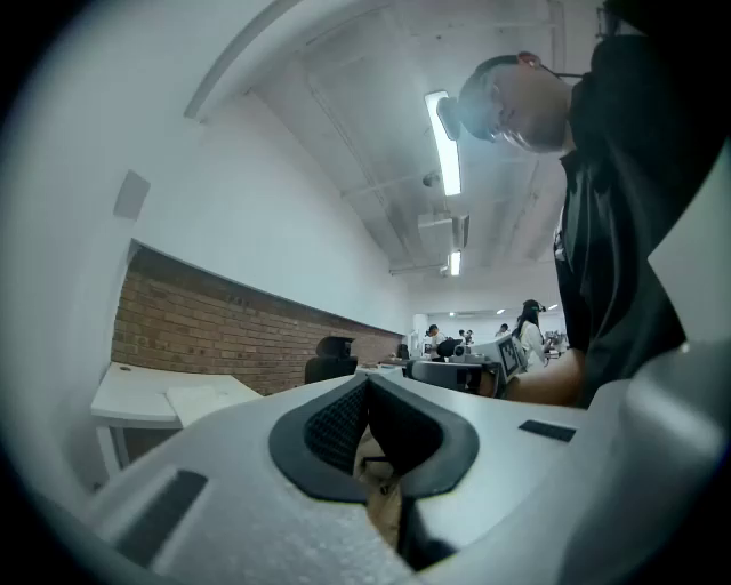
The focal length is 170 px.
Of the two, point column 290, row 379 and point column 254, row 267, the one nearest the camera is point column 254, row 267.
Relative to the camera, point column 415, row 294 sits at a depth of 15.6 feet.
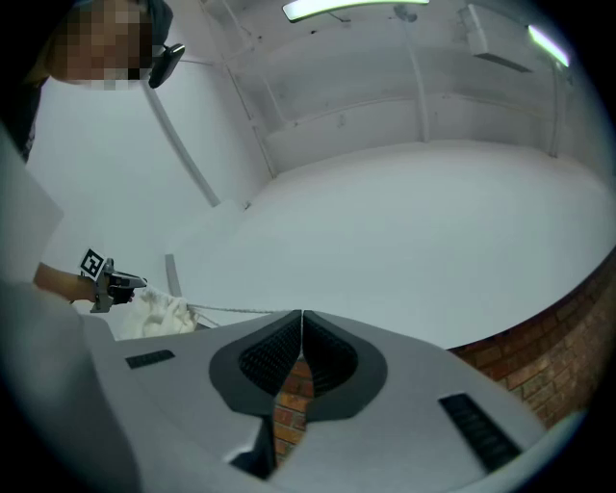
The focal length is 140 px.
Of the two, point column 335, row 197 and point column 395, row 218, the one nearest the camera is point column 395, row 218.
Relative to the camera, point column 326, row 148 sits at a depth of 4.7 feet.
